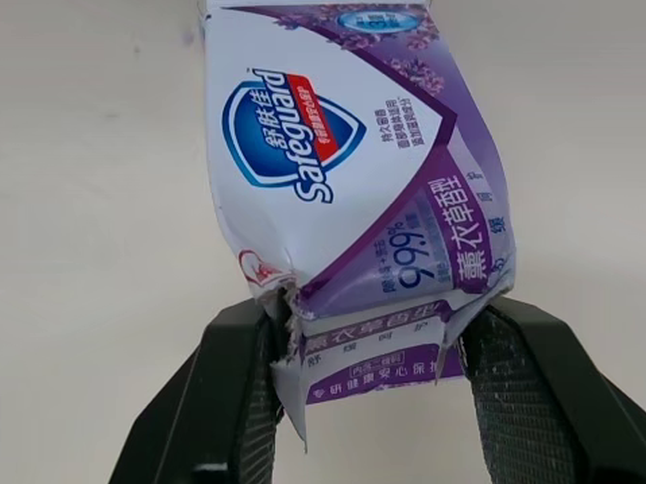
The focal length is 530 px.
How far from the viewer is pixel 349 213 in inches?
3.52

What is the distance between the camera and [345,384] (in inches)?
3.81

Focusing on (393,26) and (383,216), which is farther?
(393,26)

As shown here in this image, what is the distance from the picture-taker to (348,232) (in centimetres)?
8.8

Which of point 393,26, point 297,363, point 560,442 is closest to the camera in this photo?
point 560,442

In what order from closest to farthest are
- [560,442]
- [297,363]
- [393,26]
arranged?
[560,442], [297,363], [393,26]

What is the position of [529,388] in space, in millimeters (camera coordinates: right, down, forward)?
(28, 20, 71)

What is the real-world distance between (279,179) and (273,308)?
0.023m

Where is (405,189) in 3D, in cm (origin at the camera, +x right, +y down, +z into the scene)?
(1.4, -0.9, 9.2)

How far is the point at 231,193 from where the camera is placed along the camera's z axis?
0.093 meters

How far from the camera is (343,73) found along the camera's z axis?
4.33 inches

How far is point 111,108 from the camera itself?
16.2 cm

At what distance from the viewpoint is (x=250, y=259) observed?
89 millimetres

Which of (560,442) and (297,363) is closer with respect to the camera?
(560,442)

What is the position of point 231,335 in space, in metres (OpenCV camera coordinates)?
(-0.014, 0.015, 0.081)

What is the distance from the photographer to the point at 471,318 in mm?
92

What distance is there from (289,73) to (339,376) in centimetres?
6.1

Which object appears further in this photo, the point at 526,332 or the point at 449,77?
the point at 449,77

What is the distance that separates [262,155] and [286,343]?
3.4 centimetres

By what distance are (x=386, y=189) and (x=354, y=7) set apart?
0.059 m

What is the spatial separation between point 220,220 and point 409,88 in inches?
1.86

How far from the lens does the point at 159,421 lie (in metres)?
0.065

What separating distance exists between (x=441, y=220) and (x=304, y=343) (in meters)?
0.031
